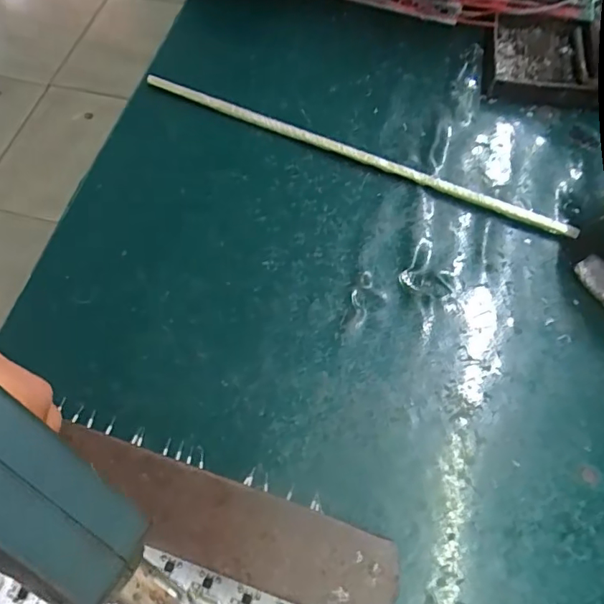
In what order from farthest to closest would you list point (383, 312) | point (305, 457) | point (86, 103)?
1. point (86, 103)
2. point (383, 312)
3. point (305, 457)

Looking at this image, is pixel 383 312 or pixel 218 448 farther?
pixel 383 312

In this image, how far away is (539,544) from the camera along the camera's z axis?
0.711 feet

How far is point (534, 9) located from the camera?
0.332 m

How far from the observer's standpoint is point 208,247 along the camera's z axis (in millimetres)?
285

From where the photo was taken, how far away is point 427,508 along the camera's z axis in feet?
0.732

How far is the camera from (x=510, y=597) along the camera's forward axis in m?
0.209

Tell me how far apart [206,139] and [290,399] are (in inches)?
6.86

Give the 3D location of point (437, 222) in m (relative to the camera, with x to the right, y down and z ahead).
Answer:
(0.076, -0.045, 0.284)

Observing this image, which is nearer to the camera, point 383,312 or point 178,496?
point 178,496

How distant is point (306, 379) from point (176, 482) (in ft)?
0.251

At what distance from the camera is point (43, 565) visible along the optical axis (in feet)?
0.386

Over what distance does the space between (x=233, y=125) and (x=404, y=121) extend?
10.7 centimetres

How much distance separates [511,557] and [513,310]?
0.116 metres

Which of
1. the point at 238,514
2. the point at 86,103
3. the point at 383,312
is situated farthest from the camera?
the point at 86,103

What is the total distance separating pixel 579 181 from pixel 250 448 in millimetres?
239

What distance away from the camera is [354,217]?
288 millimetres

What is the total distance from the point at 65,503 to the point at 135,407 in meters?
0.126

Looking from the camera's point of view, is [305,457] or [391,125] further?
[391,125]

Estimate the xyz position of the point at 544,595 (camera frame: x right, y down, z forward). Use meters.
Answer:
(0.100, 0.121, 0.209)

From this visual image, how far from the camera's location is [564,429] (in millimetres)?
238

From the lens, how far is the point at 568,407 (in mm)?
242

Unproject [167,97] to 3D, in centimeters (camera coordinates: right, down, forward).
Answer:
(-9.0, -13.7, 34.0)
